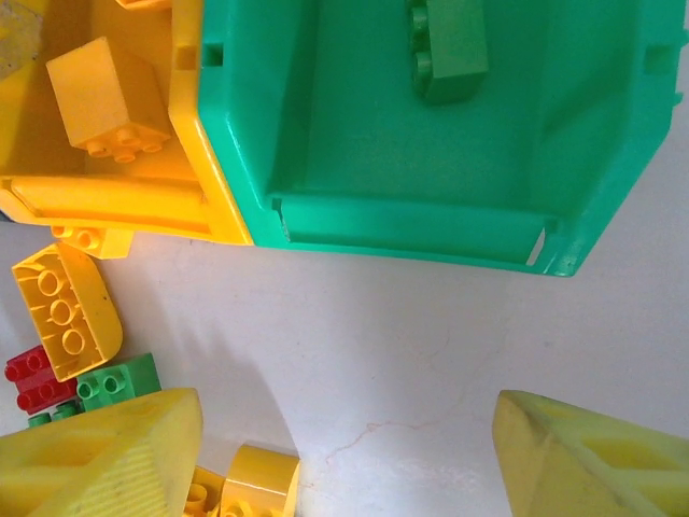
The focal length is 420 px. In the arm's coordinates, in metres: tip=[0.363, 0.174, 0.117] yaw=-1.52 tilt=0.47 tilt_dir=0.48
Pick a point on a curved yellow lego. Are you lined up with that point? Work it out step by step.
Curved yellow lego: pixel (65, 312)
Where the gripper would land: (394, 322)
Offset right in the picture ≈ -0.163 m
Offset up in the picture ≈ 0.000 m
Picture right, in the arm's axes = (cos(yaw), sin(yaw)) = (cos(-1.52), sin(-1.52)) = (0.051, -0.999)
Picture up, in the arm's axes = (-sin(yaw), cos(yaw)) = (0.999, 0.051)
Move = offset right × picture right + offset up × picture up = -0.163 × (0.051, -0.999) + 0.000 × (0.999, 0.051) = (-0.008, 0.163) m
New position = tip + move = (0.363, 0.174) + (-0.008, 0.163) = (0.355, 0.337) m
Distance to move = √((-0.008)² + 0.163²) = 0.163 m
Lined up (within 0.02 m)? 0.163 ≥ 0.02, so no
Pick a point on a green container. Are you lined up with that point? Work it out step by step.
Green container: pixel (355, 129)
Where the gripper would land: (394, 322)
Offset right in the picture ≈ -0.018 m
Offset up in the picture ≈ 0.086 m
Picture right, in the arm's axes = (cos(yaw), sin(yaw)) = (cos(-1.52), sin(-1.52)) = (0.051, -0.999)
Picture up, in the arm's axes = (-sin(yaw), cos(yaw)) = (0.999, 0.051)
Move = offset right × picture right + offset up × picture up = -0.018 × (0.051, -0.999) + 0.086 × (0.999, 0.051) = (0.085, 0.022) m
New position = tip + move = (0.363, 0.174) + (0.085, 0.022) = (0.448, 0.196) m
Distance to move = √(0.085² + 0.022²) = 0.088 m
Lined up (within 0.02 m)? 0.088 ≥ 0.02, so no
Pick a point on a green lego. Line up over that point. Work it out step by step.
Green lego: pixel (447, 50)
Where the gripper would land: (394, 322)
Offset right in the picture ≈ 0.021 m
Offset up in the picture ≈ 0.107 m
Picture right, in the arm's axes = (cos(yaw), sin(yaw)) = (cos(-1.52), sin(-1.52)) = (0.051, -0.999)
Picture up, in the arm's axes = (-sin(yaw), cos(yaw)) = (0.999, 0.051)
Move = offset right × picture right + offset up × picture up = 0.021 × (0.051, -0.999) + 0.107 × (0.999, 0.051) = (0.108, -0.016) m
New position = tip + move = (0.363, 0.174) + (0.108, -0.016) = (0.471, 0.158) m
Distance to move = √(0.108² + (-0.016)²) = 0.109 m
Already lined up (within 0.02 m)? 0.109 ≥ 0.02, so no
